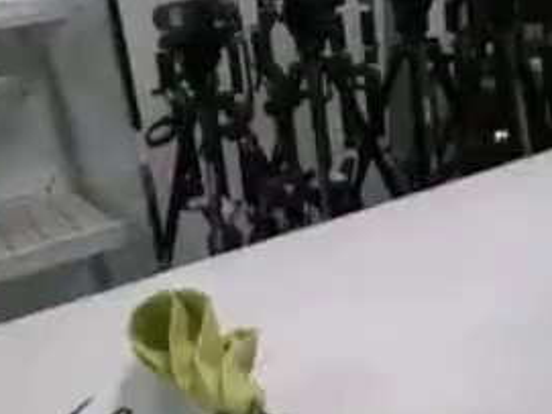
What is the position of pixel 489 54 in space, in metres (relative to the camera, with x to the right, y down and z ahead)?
(0.489, -0.350, 1.657)

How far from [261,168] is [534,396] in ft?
2.833

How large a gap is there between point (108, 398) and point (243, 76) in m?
0.814

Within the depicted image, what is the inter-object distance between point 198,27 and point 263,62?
0.158 metres

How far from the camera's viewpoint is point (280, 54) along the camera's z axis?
4.907ft

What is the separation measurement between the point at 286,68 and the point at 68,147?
1.611 feet

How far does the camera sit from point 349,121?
156.6 cm

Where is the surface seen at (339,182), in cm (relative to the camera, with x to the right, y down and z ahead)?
(13.5, -5.1, 153.4)

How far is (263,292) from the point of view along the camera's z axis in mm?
567

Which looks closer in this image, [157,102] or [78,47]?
[78,47]

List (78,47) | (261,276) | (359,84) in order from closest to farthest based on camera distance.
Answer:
(261,276) < (78,47) < (359,84)

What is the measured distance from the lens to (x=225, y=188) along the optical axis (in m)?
1.263

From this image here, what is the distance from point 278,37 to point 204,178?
15.83 inches

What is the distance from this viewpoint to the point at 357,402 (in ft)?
1.296

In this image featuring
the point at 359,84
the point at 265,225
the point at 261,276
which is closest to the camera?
the point at 261,276

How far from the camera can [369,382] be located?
0.413 metres

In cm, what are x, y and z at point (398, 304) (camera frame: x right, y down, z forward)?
(9.0, 7.4, 51.3)

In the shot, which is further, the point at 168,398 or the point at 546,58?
the point at 546,58

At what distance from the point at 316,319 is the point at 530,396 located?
0.547 feet

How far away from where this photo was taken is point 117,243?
106.5 cm

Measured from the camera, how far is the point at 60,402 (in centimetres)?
43.1

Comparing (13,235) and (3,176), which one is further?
(3,176)

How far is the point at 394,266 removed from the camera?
587 mm
